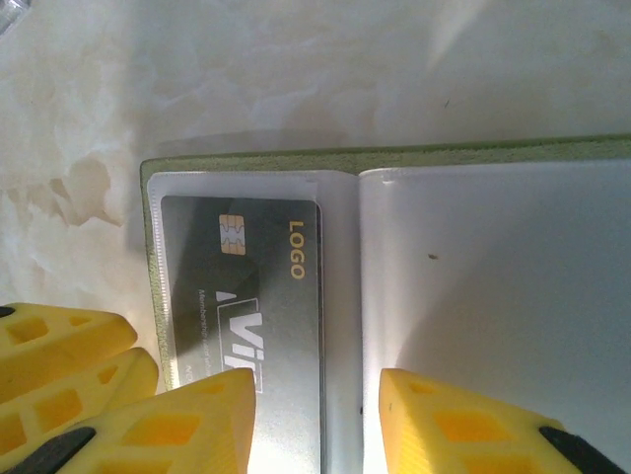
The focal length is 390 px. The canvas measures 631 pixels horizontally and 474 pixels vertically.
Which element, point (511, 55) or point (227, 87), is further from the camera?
point (227, 87)

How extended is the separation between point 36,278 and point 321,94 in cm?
16.9

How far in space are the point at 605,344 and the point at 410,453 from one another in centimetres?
4.4

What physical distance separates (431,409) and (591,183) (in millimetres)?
52

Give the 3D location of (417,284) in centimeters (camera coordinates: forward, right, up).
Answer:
(9.0, 2.4, -1.0)

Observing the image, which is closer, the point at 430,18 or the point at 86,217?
the point at 430,18

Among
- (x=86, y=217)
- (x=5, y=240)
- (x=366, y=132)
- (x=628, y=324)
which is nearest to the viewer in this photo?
(x=628, y=324)

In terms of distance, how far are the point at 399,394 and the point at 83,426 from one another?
0.057 metres

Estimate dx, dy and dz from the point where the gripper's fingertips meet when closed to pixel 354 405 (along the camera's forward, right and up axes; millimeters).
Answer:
(10, 10, -8)

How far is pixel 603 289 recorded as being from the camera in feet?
0.243

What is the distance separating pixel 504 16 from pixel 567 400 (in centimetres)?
8.2

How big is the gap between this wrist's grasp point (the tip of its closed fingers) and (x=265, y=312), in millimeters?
27

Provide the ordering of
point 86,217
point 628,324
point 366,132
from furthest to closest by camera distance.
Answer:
point 86,217 > point 366,132 > point 628,324

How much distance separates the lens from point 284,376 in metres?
0.111

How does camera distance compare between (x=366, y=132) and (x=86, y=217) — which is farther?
(x=86, y=217)

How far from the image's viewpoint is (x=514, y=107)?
8.4 centimetres

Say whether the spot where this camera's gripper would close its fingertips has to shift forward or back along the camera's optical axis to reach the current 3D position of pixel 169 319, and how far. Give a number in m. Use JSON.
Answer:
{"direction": "forward", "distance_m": 0.035}

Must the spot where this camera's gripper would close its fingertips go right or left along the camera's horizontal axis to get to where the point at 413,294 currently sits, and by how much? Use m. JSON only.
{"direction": "right", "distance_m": 0.022}

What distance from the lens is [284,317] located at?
107 mm

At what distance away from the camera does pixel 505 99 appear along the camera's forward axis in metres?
0.084

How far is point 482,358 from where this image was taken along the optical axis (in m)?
0.086

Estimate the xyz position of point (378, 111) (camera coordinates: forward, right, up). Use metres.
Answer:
(0.097, 0.016, 0.033)

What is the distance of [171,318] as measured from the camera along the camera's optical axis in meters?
0.127

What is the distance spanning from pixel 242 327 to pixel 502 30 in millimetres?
99

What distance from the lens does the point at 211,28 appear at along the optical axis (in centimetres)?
11.5

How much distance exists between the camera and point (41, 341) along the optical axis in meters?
0.119

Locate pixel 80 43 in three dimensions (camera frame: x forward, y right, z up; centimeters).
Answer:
(14.2, -8.7, 7.3)
